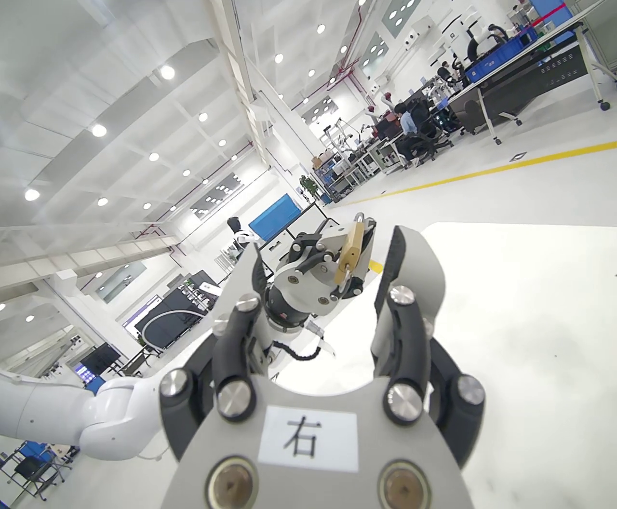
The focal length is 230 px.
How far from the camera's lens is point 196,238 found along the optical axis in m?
6.870

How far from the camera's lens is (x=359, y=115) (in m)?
6.742

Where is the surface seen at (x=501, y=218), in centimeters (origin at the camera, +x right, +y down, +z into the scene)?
(140.1, -15.9, 166.9)

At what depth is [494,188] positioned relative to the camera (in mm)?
2043

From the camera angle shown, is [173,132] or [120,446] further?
[173,132]

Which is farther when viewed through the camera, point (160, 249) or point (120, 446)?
point (160, 249)

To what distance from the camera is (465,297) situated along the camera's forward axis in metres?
0.369

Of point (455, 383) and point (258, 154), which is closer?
point (455, 383)

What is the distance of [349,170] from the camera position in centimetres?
642.6

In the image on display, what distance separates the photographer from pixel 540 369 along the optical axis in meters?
0.219

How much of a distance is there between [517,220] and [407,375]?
2021 mm

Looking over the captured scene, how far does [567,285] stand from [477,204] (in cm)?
215.5

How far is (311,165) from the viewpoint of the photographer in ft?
20.338

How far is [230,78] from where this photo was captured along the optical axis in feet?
15.556

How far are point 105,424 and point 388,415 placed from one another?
0.550m

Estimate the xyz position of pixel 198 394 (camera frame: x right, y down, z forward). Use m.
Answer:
(-0.041, 0.056, 0.080)

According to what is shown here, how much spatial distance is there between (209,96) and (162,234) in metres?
4.230
